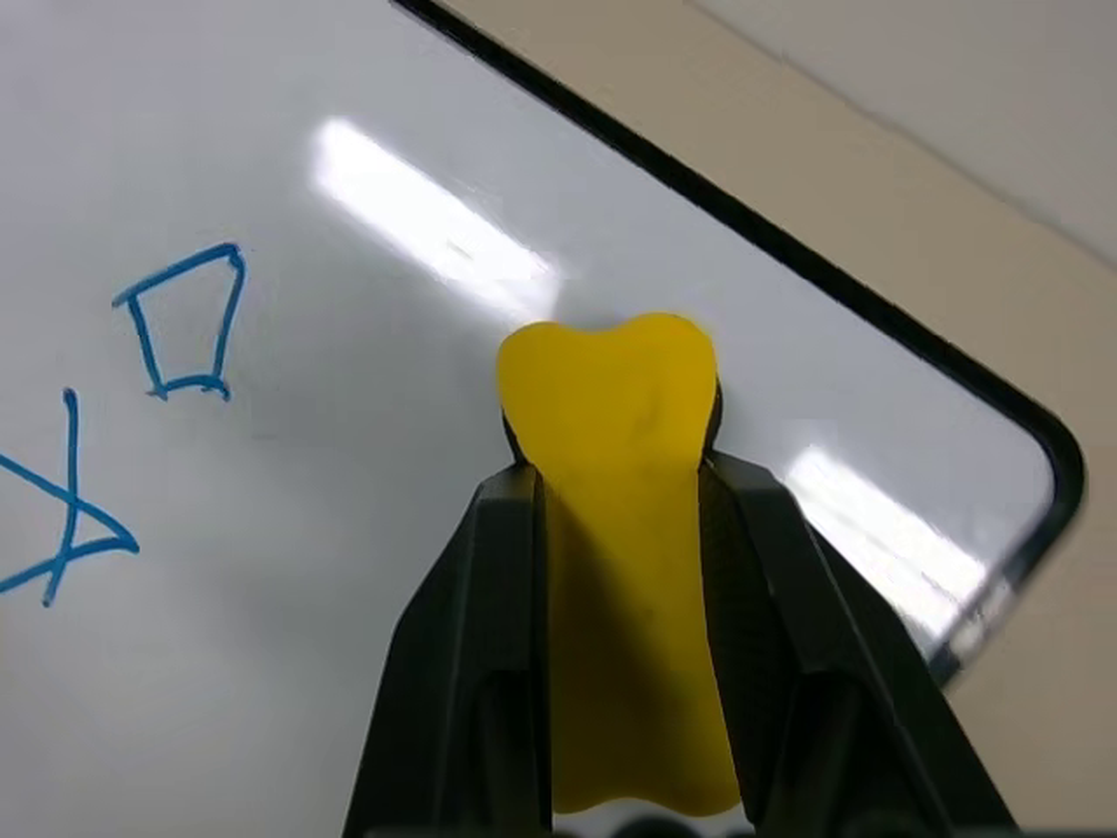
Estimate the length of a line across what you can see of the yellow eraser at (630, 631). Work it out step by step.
True span ≈ 6.3 cm
Endpoints: (603, 330), (646, 797)
Apparent span = √((646 - 603)² + (797 - 330)²) = 469 px
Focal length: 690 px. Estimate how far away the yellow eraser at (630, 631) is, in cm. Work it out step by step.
Distance = focal length × true span / apparent span = 690 × 6.3 / 469 = 9.3 cm
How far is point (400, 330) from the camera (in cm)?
12.8
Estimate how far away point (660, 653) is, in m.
0.09
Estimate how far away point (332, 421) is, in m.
0.13
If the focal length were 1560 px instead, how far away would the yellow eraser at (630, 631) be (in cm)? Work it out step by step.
Distance = focal length × true span / apparent span = 1560 × 6.3 / 469 = 21.0 cm
